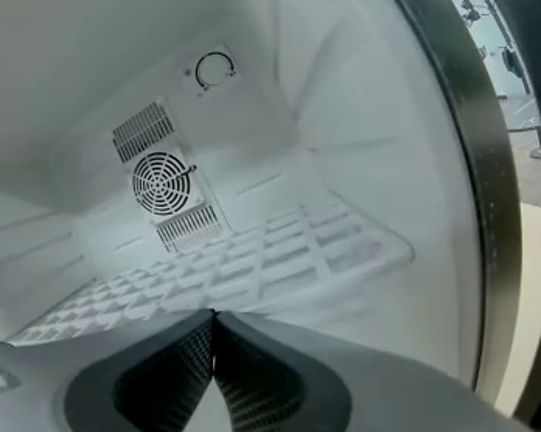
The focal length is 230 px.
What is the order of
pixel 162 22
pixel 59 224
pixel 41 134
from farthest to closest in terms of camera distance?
pixel 59 224 > pixel 41 134 > pixel 162 22

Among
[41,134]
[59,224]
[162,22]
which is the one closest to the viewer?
[162,22]

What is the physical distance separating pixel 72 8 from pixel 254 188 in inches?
9.82

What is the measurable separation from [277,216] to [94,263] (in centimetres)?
29.0

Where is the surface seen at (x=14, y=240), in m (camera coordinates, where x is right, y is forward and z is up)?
(-0.311, 0.185, -0.038)

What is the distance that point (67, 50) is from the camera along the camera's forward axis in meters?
0.129

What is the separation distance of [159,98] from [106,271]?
0.897ft

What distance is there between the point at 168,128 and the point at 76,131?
15.7 centimetres

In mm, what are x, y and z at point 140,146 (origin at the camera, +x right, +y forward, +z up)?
(-166, 263, 90)

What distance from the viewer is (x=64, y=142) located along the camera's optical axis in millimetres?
259

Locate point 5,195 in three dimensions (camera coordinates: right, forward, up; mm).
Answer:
(-333, 181, 21)

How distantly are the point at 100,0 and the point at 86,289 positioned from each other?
34.1 cm

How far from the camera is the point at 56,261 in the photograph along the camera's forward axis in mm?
237

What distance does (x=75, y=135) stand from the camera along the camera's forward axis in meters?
0.257

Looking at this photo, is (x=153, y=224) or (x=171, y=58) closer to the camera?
(x=171, y=58)

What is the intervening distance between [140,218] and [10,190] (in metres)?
0.190

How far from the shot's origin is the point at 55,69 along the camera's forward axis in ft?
0.454

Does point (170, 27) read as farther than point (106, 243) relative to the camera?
No

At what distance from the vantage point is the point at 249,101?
24.5 cm

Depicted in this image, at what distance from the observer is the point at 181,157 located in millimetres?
264

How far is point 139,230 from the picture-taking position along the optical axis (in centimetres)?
29.7

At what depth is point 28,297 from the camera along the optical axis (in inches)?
7.25

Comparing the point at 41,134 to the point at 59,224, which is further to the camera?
the point at 59,224
